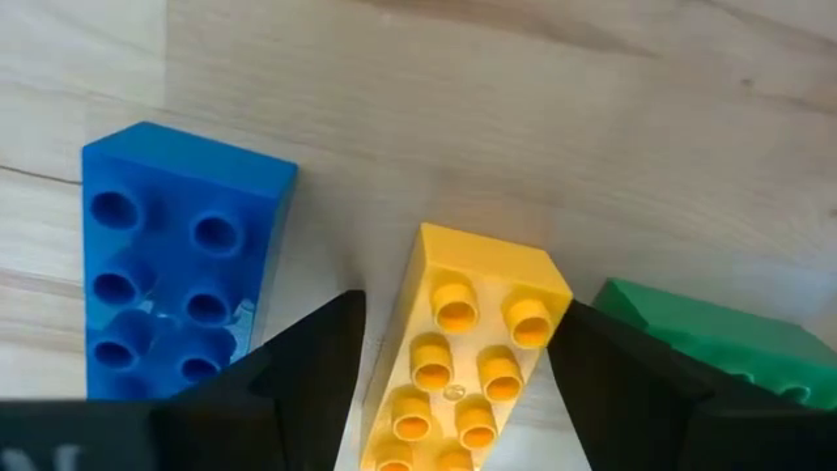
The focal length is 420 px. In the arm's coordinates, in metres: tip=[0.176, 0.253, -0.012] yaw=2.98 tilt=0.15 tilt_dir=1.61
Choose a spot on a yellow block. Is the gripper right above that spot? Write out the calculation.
Yellow block: at (487, 296)
Going straight down, the gripper lands at: (457, 303)
Gap right in the picture: about 0.003 m
Gap up in the picture: about 0.017 m
Picture right, in the arm's axes = (cos(yaw), sin(yaw)) = (cos(2.98), sin(2.98)) = (-0.987, 0.161)
Picture up, in the arm's axes = (-sin(yaw), cos(yaw)) = (-0.161, -0.987)
Move = gap right * picture right + gap up * picture up = 0.003 * (-0.987, 0.161) + 0.017 * (-0.161, -0.987) = (-0.006, -0.016) m
New position = tip + move = (0.176, 0.253) + (-0.006, -0.016) = (0.170, 0.237) m
Distance to move = sqrt((-0.006)^2 + (-0.016)^2) = 0.017 m
Lined up (within 0.02 m)? 0.017 < 0.02, so yes
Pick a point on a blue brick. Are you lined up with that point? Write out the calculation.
Blue brick: at (187, 195)
Going straight down, the gripper lands at: (457, 303)
Gap right in the picture: about -0.050 m
Gap up in the picture: about 0.039 m
Picture right, in the arm's axes = (cos(yaw), sin(yaw)) = (cos(2.98), sin(2.98)) = (-0.987, 0.161)
Picture up, in the arm's axes = (-sin(yaw), cos(yaw)) = (-0.161, -0.987)
Move = gap right * picture right + gap up * picture up = -0.050 * (-0.987, 0.161) + 0.039 * (-0.161, -0.987) = (0.043, -0.047) m
New position = tip + move = (0.176, 0.253) + (0.043, -0.047) = (0.219, 0.206) m
Distance to move = sqrt(0.043^2 + (-0.047)^2) = 0.064 m
Lined up (within 0.02 m)? 0.064 >= 0.02, so no
